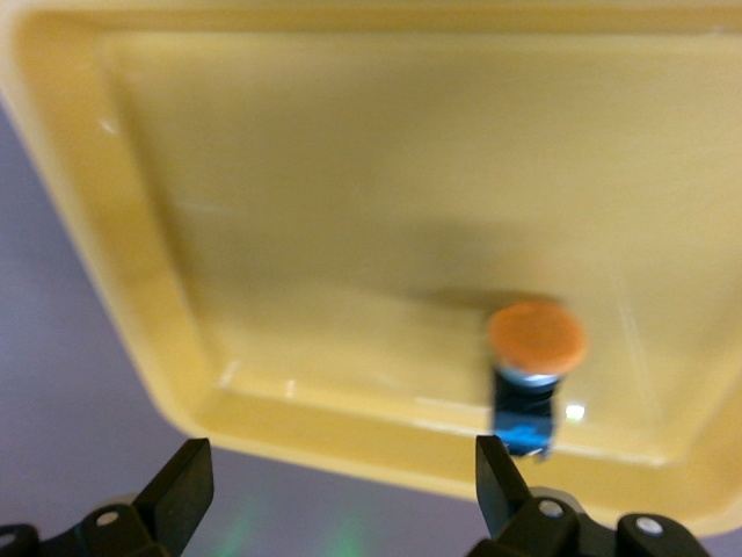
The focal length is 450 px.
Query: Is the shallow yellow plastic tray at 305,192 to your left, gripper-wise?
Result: Yes.
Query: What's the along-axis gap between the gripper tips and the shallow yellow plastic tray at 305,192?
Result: Looks like 4.7 centimetres.
